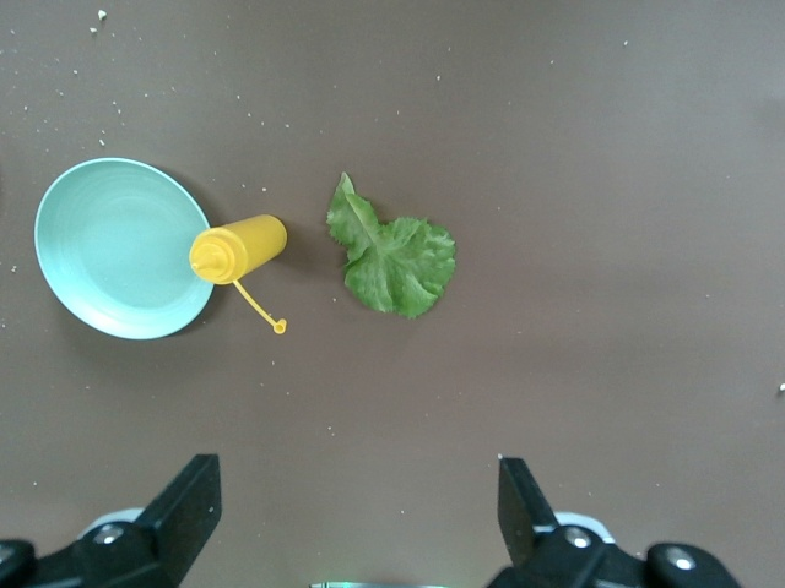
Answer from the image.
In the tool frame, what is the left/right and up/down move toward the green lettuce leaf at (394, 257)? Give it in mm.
Shift 13 millimeters to the right and 60 millimeters up.

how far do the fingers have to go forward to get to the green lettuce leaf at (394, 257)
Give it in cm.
Something like 36.4 centimeters.

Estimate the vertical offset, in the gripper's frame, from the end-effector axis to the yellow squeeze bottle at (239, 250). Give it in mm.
Move the gripper 71 millimeters up.

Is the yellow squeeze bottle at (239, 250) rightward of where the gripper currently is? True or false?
false

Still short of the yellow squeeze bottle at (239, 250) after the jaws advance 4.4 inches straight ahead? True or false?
true

